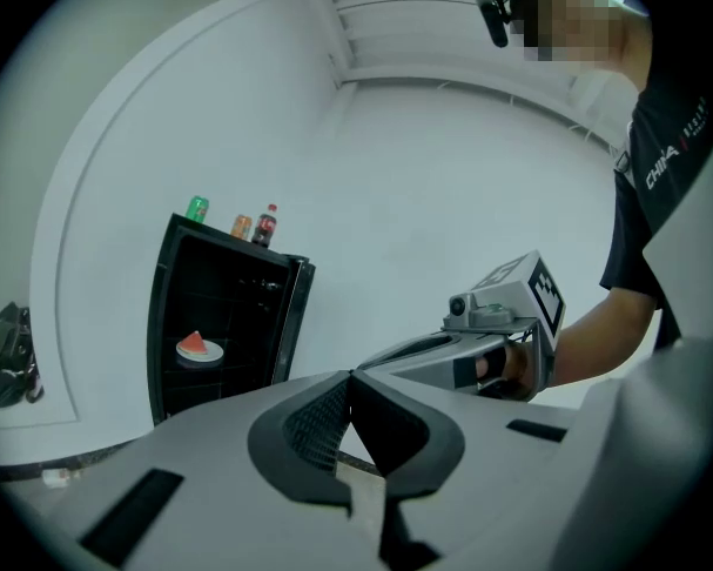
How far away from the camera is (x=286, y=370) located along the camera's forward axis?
0.535 m

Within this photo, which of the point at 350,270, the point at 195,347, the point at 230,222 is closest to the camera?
the point at 195,347

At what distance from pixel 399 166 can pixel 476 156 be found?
0.371 meters

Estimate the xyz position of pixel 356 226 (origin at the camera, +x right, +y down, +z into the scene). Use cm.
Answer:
(0.1, -28.8, 82.9)

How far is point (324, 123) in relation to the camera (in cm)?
89.4

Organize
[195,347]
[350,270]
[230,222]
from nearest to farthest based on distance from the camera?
[195,347], [230,222], [350,270]

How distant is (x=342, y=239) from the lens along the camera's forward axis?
0.850 metres

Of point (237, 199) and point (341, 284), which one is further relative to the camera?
point (341, 284)

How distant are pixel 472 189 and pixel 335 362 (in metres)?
1.005

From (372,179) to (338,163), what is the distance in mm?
262

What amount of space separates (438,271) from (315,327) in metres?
0.627

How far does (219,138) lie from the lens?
43.2 cm

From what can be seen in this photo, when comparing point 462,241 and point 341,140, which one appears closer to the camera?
point 462,241

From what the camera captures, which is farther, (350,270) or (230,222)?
(350,270)

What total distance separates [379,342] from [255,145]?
1016mm

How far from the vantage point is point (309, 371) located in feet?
2.821

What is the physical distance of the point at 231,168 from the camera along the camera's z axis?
0.524m

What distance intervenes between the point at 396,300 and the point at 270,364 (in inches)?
20.95

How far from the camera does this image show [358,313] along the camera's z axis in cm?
78.7

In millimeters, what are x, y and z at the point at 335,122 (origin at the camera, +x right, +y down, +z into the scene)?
(-134, -1085, 920)

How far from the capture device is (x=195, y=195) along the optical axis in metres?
0.435

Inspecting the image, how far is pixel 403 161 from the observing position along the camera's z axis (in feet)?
2.511

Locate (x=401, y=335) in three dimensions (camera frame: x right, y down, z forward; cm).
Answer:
(18.3, 20.5, 70.3)
